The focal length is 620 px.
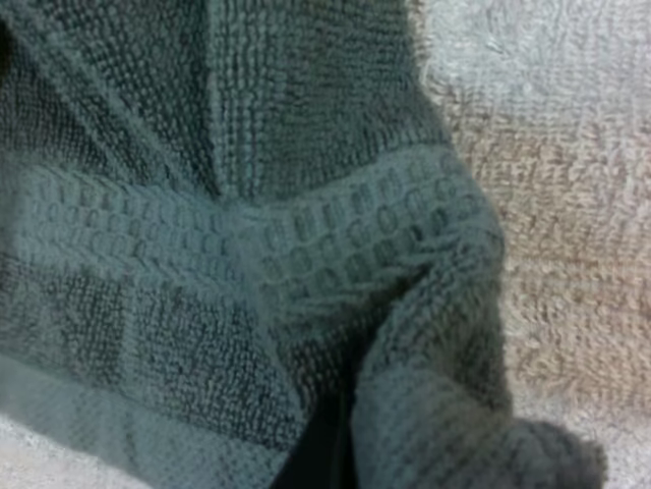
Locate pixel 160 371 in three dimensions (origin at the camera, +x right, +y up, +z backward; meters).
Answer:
(-0.049, -0.033, -0.175)

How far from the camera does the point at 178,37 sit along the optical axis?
0.126 m

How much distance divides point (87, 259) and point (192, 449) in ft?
0.200

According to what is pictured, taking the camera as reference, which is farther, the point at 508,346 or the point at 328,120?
the point at 508,346

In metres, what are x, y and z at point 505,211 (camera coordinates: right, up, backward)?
(0.039, 0.010, -0.141)

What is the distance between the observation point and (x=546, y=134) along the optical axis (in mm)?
133

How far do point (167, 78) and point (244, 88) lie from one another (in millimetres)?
25

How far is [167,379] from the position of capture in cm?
17.6

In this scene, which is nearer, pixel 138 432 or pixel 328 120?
pixel 328 120

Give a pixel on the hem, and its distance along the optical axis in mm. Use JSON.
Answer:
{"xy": [388, 246], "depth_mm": 113}

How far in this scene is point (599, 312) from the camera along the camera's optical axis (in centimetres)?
14.3

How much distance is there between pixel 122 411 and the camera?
188 mm

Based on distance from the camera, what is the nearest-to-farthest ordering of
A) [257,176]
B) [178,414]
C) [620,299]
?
1. [257,176]
2. [620,299]
3. [178,414]

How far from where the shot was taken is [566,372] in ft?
0.491

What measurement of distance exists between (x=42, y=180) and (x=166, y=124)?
5.5cm

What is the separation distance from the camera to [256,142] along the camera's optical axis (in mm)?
116

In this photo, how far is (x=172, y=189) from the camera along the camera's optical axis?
0.491 feet

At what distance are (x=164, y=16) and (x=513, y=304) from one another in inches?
3.93
